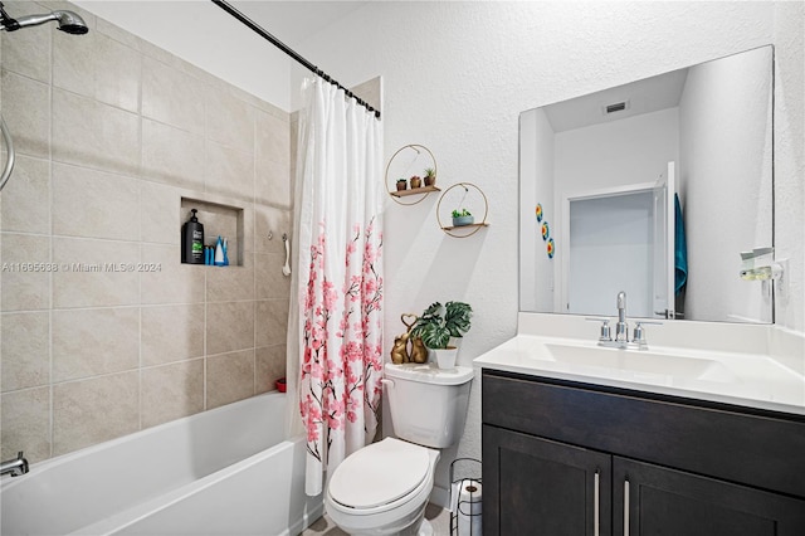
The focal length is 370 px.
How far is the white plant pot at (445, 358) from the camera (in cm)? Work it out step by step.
Edge pixels: (429, 354), (457, 354)
True span ≈ 13.3 cm
Span in the image = 457 − 429 = 28 px
Distance = focal length × true span / span in the image = 370 × 13.3 / 28 = 175.8 cm
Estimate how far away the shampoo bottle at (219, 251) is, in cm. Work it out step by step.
Edge pixels: (219, 236), (219, 266)
True span ≈ 17.6 cm
Span in the image = 266 − 236 = 30 px
Distance = focal length × true span / span in the image = 370 × 17.6 / 30 = 217.1 cm
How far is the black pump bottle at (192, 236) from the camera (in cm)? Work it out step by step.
Edge pixels: (192, 208), (192, 264)
True span ≈ 30.7 cm
Span in the image = 264 − 208 = 56 px
Distance = focal length × true span / span in the image = 370 × 30.7 / 56 = 202.8 cm
